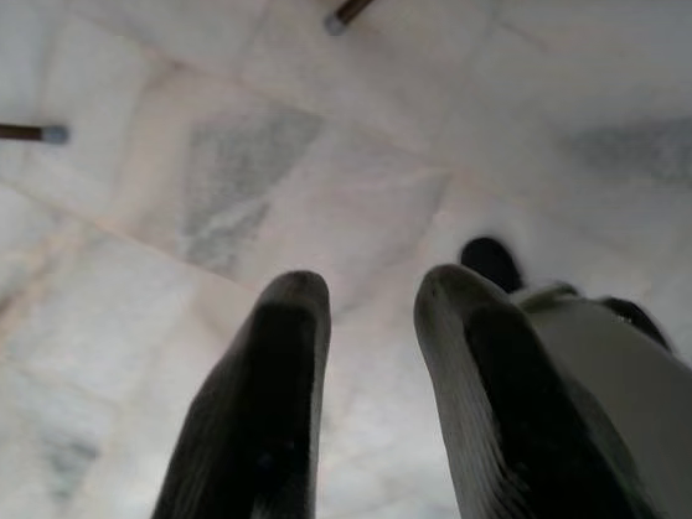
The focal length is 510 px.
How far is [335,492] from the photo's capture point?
0.691 meters

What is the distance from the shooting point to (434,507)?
67.4 centimetres

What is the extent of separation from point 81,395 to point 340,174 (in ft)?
1.664

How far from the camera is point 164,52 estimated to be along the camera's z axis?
0.704 metres

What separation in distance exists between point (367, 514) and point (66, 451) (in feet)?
1.513

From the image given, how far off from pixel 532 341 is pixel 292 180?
0.629 m

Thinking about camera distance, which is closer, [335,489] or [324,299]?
[324,299]

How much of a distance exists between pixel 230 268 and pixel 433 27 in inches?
16.30

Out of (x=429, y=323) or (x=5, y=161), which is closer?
(x=429, y=323)

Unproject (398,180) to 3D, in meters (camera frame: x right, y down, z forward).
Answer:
(0.067, -0.103, 0.660)

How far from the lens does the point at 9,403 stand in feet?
2.551

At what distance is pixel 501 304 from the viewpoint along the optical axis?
79mm

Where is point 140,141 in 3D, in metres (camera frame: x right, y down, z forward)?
(-0.292, -0.168, 0.714)

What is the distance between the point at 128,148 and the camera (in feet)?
2.358

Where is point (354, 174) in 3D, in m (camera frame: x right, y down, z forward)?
(0.010, -0.112, 0.668)

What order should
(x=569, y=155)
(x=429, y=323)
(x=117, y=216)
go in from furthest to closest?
1. (x=117, y=216)
2. (x=569, y=155)
3. (x=429, y=323)

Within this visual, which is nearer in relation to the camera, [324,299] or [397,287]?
[324,299]

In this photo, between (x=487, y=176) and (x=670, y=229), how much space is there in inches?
9.04

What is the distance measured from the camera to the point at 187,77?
27.43 inches

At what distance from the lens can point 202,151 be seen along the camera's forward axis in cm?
69.7

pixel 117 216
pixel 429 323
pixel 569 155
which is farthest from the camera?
pixel 117 216

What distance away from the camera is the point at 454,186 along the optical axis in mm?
650

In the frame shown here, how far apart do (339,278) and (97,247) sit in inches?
14.24
